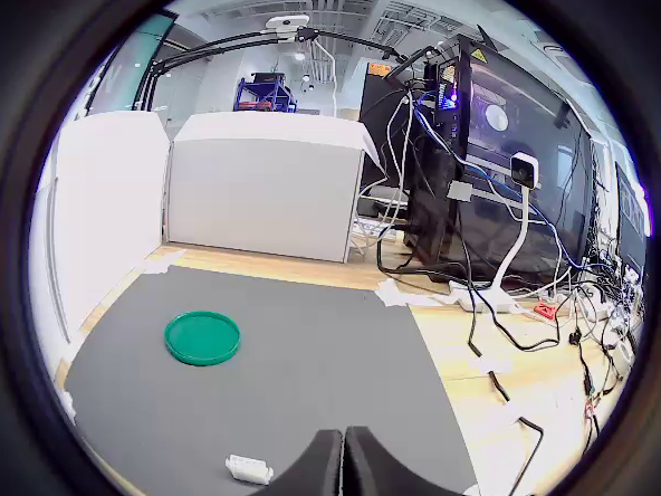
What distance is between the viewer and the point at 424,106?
1.724 ft

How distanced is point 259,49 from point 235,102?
43.83 inches

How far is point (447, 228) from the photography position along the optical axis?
477 millimetres

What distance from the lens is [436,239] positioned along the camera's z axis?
506mm

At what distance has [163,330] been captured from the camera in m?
0.28

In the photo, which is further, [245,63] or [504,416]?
[245,63]

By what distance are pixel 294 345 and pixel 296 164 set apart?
278 mm

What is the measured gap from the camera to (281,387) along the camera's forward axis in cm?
24.0

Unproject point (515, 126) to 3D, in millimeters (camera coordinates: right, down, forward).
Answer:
(326, -225, 412)

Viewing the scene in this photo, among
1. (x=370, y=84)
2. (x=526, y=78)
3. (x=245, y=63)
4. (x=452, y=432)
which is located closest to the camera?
(x=452, y=432)

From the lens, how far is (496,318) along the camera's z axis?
390 mm

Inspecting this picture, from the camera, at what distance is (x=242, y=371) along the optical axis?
0.820 feet

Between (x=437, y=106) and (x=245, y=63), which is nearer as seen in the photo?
(x=437, y=106)

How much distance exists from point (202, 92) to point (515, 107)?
4489mm

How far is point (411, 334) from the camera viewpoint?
0.34 m

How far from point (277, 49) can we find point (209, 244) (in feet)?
15.23

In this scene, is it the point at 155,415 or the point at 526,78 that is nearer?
the point at 155,415

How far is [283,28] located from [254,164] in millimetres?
283

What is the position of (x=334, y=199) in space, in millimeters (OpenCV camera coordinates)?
(6, -75, 488)

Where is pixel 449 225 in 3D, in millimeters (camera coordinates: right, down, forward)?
(187, -38, 472)

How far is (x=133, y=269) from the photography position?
1.273 ft

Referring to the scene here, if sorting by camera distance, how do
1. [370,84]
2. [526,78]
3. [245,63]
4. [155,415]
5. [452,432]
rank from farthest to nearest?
[245,63] > [370,84] > [526,78] > [452,432] > [155,415]

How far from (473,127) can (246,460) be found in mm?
513
